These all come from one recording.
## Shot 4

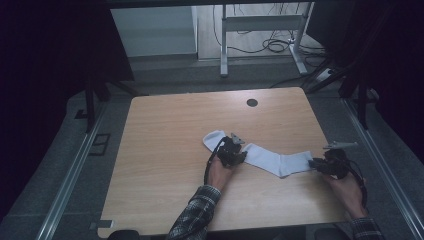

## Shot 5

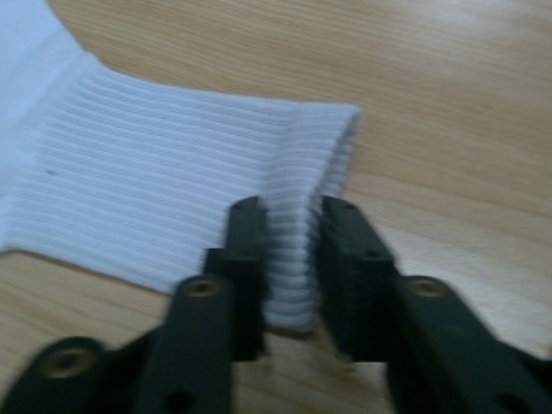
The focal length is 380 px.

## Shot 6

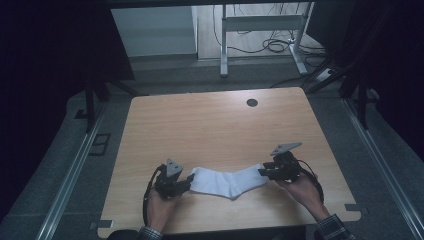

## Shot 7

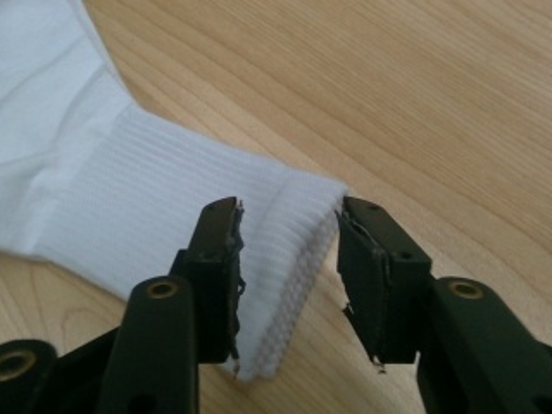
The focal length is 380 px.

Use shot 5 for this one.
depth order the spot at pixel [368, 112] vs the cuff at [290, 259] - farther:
The spot at pixel [368, 112].
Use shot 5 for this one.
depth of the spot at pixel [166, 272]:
11.7 cm.
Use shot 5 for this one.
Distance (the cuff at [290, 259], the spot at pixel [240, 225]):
1.7 cm.
